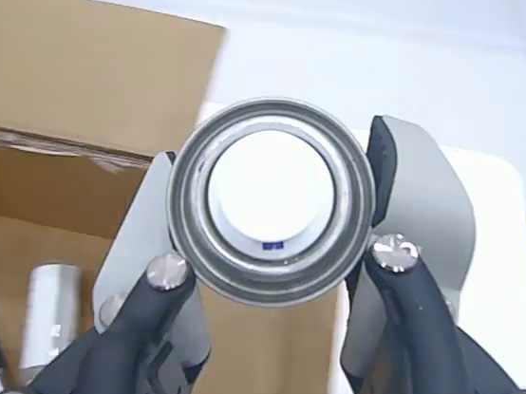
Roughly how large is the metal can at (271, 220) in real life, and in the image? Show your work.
Actual span ≈ 4.4 cm
Edges: (271, 99), (271, 305)
Span in pixels = 305 - 99 = 206 px
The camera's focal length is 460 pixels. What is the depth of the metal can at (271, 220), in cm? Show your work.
Depth = focal length · actual span / span in pixels = 460 · 4.4 / 206 = 9.8 cm
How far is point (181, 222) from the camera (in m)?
0.100
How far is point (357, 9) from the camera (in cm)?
163.2
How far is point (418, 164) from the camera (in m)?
0.103
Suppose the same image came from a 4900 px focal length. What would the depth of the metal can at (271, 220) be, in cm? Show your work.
Depth = focal length · actual span / span in pixels = 4900 · 4.4 / 206 = 104.7 cm
